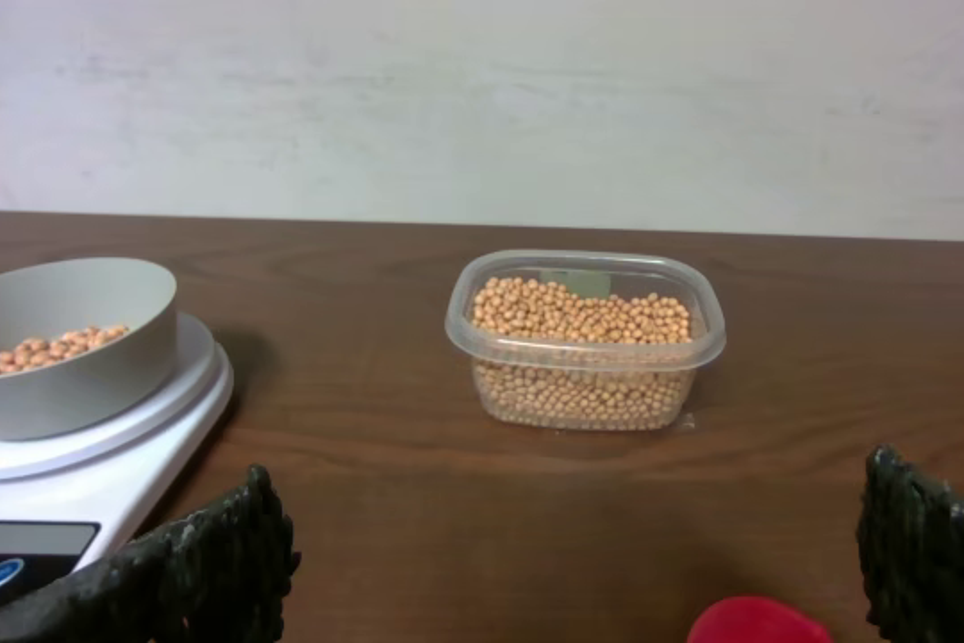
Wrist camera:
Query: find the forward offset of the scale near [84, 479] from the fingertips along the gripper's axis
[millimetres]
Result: Approximately 145 mm.
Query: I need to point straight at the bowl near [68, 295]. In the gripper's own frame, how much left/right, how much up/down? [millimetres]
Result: The gripper should go 287 mm to the left and 55 mm down.
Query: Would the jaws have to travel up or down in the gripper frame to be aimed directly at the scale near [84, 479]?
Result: The gripper should go down.
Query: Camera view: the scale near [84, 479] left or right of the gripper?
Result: Left for the scale near [84, 479].
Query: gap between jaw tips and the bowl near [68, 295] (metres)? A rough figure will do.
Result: 0.37 m in a straight line.
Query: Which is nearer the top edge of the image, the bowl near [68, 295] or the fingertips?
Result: The bowl near [68, 295] is nearer the top of the image than the fingertips.
